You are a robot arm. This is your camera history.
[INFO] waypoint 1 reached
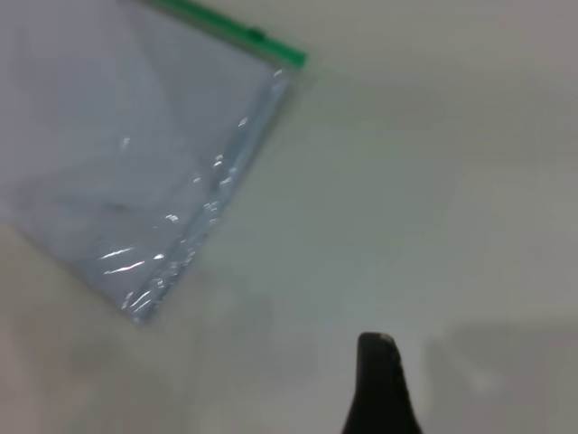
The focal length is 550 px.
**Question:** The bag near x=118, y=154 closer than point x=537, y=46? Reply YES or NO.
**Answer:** NO

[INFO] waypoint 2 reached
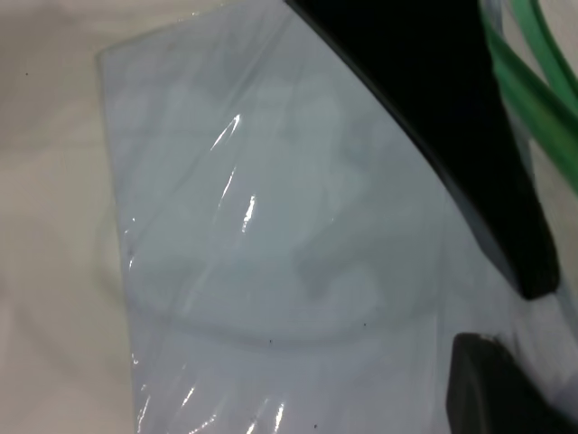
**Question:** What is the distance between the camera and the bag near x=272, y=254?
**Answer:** 256 mm

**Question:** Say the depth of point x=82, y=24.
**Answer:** 344 mm

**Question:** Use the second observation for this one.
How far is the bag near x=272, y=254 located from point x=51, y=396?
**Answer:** 119 mm

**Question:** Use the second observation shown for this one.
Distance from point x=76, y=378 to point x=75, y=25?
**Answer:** 218 mm

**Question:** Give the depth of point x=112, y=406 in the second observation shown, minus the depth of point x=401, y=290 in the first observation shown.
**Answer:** -120 mm

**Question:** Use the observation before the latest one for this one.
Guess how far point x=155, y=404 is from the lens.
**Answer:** 389 mm

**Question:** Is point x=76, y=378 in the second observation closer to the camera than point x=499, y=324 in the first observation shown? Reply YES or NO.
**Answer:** YES

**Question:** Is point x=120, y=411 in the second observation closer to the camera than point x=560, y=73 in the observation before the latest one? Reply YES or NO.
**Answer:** YES

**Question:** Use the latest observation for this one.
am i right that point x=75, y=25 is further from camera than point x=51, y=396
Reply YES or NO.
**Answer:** YES

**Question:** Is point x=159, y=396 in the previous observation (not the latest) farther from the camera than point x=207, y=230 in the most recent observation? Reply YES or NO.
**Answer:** YES

